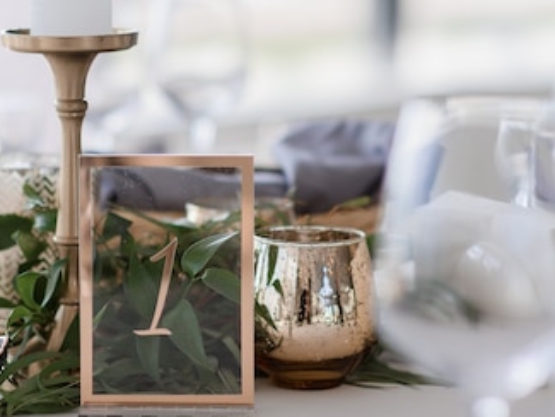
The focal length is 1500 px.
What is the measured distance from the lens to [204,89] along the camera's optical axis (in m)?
1.51

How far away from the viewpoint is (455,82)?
162 inches

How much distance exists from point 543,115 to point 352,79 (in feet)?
10.6

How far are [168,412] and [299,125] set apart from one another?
604 millimetres

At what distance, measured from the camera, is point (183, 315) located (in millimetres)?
992

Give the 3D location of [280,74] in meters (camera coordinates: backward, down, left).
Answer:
(-5.27, -0.47, -0.01)

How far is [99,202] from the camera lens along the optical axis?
1011 millimetres

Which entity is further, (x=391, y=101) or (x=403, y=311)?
(x=391, y=101)

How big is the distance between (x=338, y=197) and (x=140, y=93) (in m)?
0.35

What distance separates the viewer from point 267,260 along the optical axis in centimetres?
101

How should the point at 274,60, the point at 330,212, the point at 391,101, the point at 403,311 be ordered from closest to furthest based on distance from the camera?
the point at 403,311 → the point at 330,212 → the point at 391,101 → the point at 274,60

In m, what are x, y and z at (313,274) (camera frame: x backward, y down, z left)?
(-1.00, 0.04, -0.02)

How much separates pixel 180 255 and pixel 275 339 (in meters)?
0.09

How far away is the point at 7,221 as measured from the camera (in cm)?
110

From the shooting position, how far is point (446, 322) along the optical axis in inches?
28.7

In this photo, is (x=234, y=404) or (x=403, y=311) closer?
(x=403, y=311)

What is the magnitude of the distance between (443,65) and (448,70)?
0.25 metres

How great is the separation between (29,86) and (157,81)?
127 cm

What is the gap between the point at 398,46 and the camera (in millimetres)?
4069

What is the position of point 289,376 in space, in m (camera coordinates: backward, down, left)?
(-1.03, 0.11, -0.01)

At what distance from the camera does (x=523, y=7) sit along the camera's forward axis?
4618 millimetres

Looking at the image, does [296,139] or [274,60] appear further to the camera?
[274,60]

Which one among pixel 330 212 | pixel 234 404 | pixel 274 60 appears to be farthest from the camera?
pixel 274 60
